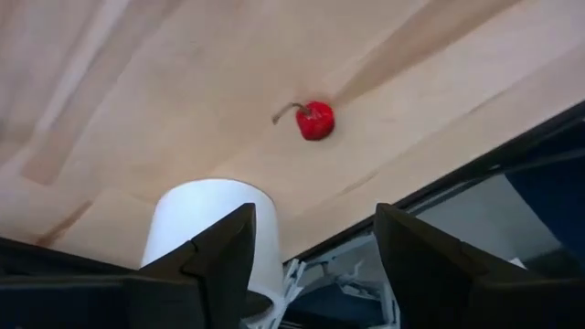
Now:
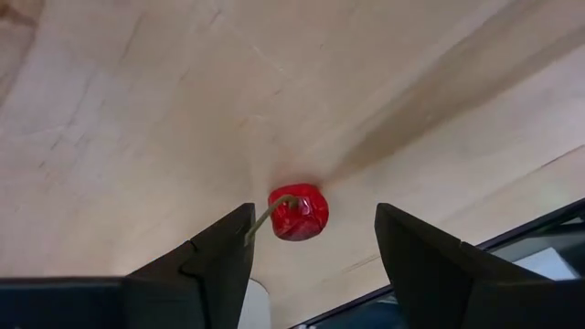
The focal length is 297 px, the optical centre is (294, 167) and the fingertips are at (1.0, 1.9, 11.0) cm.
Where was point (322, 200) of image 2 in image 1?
[330, 113]
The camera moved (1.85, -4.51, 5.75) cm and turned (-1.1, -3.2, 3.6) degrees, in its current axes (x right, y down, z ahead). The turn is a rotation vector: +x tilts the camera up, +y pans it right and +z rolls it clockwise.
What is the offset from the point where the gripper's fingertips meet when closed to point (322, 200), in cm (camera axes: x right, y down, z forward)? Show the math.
Same point in image 1: (330, 113)
Lens distortion: small
Without the rotation = (330, 113) rotated by (1.1, 3.2, -3.6) degrees = (343, 104)
Parallax in y = 104 - 200 = -96 px
Pixels from centre = 104 - 167 = -63 px
Depth = (focal length × move down - pixels from centre × move ahead) / parallax = (297 × (-4.51) - (-63) × 5.75) / (-96) = (-1339.47 - (-362.25)) / (-96) = -977.22 / (-96) = 10.2 cm
Right of the camera = (x - centre x) × depth / focal length = (322 - 294) × 10.2 / 297 = 1.0 cm
Down from the camera = (y - centre y) × depth / focal length = (200 - 167) × 10.2 / 297 = 1.1 cm
Offset = (right, down, depth) - fingertips = (1.0, 1.1, 10.2) - (1.0, 1.9, 11.0) = (0.0, -0.8, -0.8) cm
Would the fingertips close on that exact spot? yes
